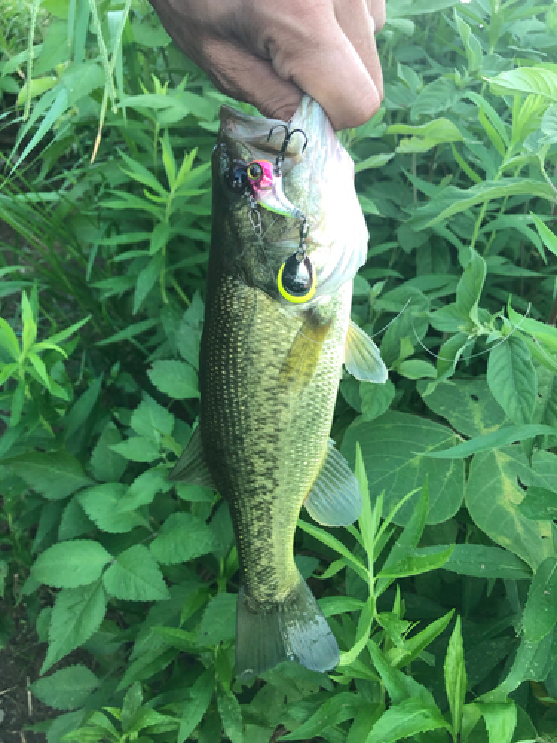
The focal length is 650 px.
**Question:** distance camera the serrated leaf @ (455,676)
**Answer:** 29.0 centimetres

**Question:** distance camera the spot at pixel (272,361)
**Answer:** 31.4 centimetres

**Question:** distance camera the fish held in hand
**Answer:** 31.5 centimetres

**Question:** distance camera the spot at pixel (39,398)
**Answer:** 41.8 centimetres

